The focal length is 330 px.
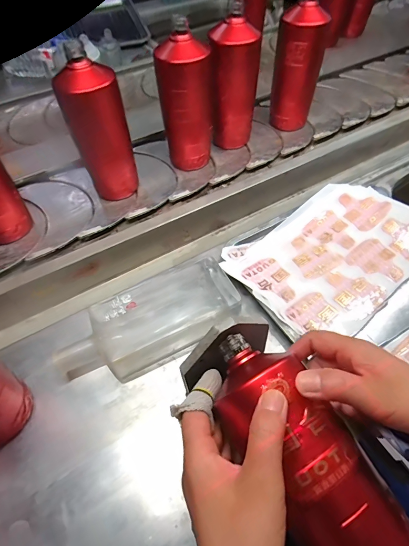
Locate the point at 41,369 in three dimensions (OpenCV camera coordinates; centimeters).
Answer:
(-20.4, 12.1, 41.2)

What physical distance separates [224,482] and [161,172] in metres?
0.508

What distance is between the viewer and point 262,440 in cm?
20.4

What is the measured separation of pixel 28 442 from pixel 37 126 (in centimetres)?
62.6

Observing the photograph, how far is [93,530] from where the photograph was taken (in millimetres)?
309

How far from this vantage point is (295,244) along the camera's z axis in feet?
1.665

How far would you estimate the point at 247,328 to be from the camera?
301 mm

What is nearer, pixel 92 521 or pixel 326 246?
pixel 92 521

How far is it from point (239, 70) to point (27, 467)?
61.6 centimetres

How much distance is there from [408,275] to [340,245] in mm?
100

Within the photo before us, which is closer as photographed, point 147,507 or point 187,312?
point 147,507

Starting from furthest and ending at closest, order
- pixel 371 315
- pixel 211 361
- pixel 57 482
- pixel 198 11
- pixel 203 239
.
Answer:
1. pixel 198 11
2. pixel 203 239
3. pixel 371 315
4. pixel 57 482
5. pixel 211 361

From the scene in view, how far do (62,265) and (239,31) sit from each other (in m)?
0.436

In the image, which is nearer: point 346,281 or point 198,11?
point 346,281

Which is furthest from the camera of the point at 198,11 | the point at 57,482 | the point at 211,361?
the point at 198,11

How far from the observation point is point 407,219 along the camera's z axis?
514 millimetres

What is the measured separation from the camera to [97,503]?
32.3cm

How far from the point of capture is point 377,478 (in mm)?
237

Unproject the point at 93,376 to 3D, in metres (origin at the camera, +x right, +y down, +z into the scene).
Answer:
(-0.135, 0.126, 0.403)

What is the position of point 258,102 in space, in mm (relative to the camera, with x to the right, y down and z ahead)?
(120, -377, 727)

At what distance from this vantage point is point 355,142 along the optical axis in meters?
0.610

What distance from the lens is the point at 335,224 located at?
0.528m

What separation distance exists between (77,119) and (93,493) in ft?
1.473
